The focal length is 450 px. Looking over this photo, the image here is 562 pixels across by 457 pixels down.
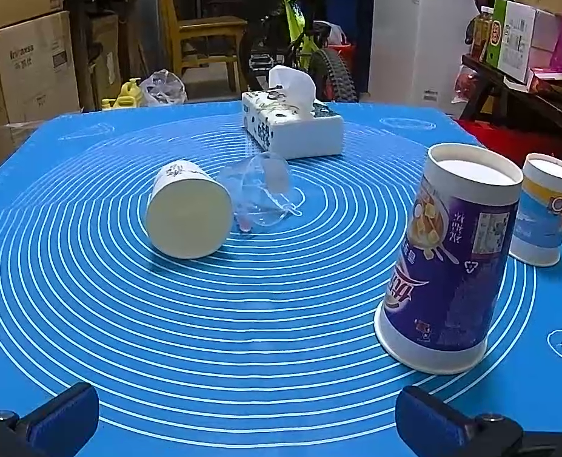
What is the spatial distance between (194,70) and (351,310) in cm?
275.1

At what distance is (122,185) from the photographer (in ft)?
1.543

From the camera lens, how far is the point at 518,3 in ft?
3.226

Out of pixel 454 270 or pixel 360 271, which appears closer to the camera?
pixel 454 270

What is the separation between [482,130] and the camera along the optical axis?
1.151 meters

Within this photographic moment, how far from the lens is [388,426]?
228 millimetres

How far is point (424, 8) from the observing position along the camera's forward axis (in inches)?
55.80

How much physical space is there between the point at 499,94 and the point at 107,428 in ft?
4.835

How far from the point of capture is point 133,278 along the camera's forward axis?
13.06 inches

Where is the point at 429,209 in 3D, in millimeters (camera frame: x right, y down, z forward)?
(79, -11, 231)

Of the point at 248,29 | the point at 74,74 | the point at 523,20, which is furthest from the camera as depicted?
the point at 248,29

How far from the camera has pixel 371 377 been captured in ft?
0.845

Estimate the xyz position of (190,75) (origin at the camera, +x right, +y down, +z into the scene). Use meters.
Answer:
(-0.548, -0.966, 2.689)

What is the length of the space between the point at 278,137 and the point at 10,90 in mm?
837

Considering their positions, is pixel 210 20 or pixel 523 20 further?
pixel 210 20

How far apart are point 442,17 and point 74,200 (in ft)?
4.762

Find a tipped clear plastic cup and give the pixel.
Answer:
(265, 187)

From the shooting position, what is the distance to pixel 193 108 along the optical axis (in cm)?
69.8
